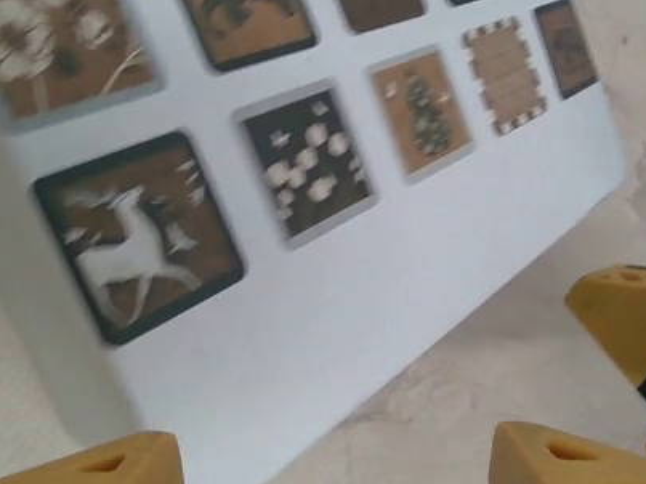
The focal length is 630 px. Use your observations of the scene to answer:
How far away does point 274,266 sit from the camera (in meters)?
0.159

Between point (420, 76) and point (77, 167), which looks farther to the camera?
point (420, 76)

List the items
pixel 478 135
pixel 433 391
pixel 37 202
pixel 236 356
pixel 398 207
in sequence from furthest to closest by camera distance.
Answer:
pixel 433 391, pixel 478 135, pixel 398 207, pixel 236 356, pixel 37 202

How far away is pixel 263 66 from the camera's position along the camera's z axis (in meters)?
0.163

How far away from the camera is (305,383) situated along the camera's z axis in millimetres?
161

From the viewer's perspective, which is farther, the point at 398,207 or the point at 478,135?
the point at 478,135

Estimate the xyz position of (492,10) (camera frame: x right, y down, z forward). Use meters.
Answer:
(0.063, -0.086, 0.229)

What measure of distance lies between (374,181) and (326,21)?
1.90 inches

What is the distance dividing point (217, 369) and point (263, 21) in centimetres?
9.1

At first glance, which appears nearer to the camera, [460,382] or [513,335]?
[460,382]

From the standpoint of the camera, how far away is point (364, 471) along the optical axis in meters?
0.277

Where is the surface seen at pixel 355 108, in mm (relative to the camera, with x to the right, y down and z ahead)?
(9, -39, 182)

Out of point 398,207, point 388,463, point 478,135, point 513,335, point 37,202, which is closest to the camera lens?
point 37,202

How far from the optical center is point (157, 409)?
137mm

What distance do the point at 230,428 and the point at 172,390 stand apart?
0.058ft

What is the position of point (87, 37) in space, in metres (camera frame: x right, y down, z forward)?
(-0.052, -0.045, 0.135)

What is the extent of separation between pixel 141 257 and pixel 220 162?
1.22 inches

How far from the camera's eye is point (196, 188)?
0.485 feet

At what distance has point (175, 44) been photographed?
0.148m

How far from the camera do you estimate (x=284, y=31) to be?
169 mm

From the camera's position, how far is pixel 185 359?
142 millimetres

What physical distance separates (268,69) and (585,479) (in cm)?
12.5

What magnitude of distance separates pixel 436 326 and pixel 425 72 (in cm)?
8.2
